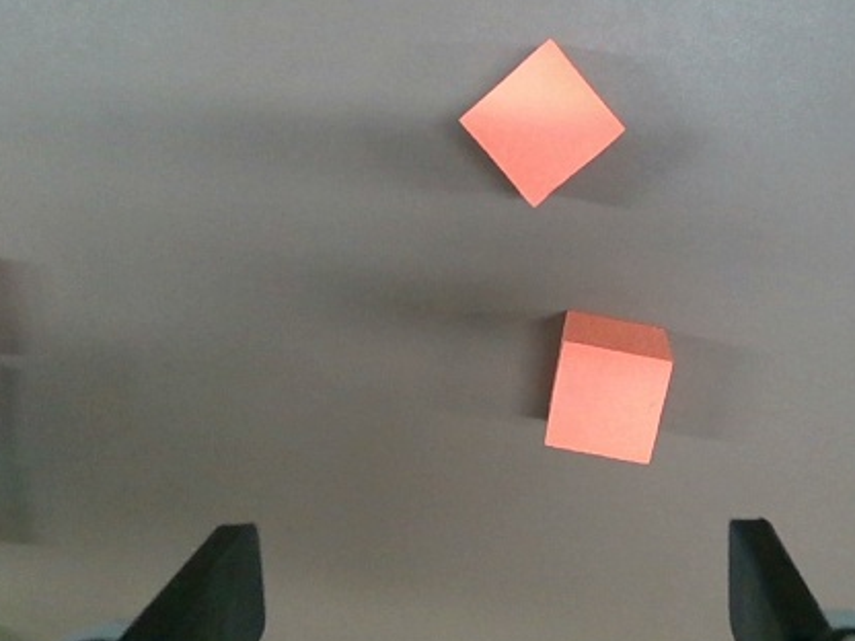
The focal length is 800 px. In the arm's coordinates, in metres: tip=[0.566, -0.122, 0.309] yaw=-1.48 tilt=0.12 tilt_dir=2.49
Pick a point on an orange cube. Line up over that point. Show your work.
Orange cube: pixel (615, 364)
Where the gripper would land: (567, 237)
Gap right in the picture ≈ 0.028 m
Gap up in the picture ≈ -0.058 m
Picture right, in the arm's axes = (cos(yaw), sin(yaw)) = (cos(-1.48), sin(-1.48)) = (0.091, -0.996)
Picture up, in the arm's axes = (-sin(yaw), cos(yaw)) = (0.996, 0.091)
Move = gap right × picture right + gap up × picture up = 0.028 × (0.091, -0.996) + (-0.058) × (0.996, 0.091) = (-0.055, -0.033) m
Target = tip + move = (0.566, -0.122) + (-0.055, -0.033) = (0.511, -0.155) m
Distance to move = √((-0.055)² + (-0.033)²) = 0.064 m
Lined up to begin with (within 0.02 m)? 0.064 ≥ 0.02, so no
